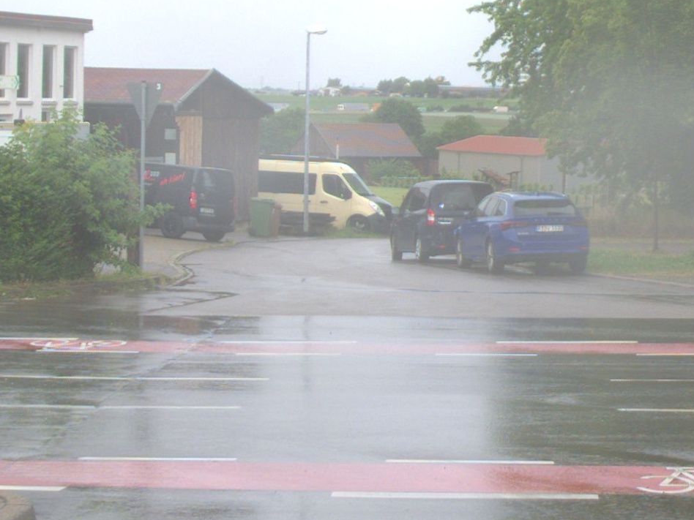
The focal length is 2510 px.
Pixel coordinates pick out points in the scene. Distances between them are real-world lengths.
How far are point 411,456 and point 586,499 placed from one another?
2.12 m

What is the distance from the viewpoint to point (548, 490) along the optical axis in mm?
14907

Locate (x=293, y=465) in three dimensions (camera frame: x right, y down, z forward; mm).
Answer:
(-332, 1288, 15788)

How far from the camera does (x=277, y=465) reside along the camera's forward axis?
1578cm

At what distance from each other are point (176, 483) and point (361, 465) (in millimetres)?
1511

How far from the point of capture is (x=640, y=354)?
25.3 meters

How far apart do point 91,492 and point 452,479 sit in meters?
2.33

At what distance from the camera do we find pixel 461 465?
52.3ft

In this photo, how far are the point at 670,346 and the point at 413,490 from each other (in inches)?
462

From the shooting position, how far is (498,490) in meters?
14.8

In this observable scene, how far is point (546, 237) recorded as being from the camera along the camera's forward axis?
44.6 m

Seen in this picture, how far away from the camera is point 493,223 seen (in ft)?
154

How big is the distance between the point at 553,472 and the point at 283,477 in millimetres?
1696

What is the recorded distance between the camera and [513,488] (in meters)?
14.8

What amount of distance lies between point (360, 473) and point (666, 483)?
75.9 inches

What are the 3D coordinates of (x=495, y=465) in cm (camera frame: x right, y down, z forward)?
(94, 130, 1591)

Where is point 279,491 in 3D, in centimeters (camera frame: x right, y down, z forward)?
(-40, 135, 1480)

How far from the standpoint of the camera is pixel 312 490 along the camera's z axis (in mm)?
14767
